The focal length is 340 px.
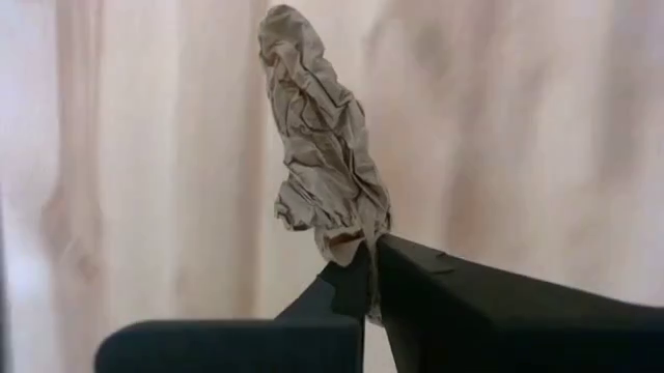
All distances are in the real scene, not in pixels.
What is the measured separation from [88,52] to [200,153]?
7.3 centimetres

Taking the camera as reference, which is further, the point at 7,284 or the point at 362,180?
the point at 7,284

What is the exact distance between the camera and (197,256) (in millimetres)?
171

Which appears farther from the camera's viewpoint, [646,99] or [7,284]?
[7,284]

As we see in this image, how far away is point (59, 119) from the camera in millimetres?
166

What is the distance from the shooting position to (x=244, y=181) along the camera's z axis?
164 millimetres

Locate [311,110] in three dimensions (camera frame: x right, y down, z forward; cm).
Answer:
(-0.7, -2.5, 10.8)

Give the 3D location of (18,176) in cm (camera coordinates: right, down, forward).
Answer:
(-16.2, -0.6, 17.1)

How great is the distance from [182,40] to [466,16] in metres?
0.130

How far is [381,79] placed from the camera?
153 mm

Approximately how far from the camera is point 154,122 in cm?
16.3

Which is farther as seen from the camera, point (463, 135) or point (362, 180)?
point (463, 135)

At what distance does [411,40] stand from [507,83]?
0.047m

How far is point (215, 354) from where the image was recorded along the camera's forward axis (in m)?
0.036

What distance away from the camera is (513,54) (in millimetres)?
148

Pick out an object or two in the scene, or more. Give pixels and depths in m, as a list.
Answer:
- crumpled brown scrap [324,155]: 0.108 m

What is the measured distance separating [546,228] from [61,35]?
0.817 ft

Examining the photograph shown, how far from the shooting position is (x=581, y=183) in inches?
6.01
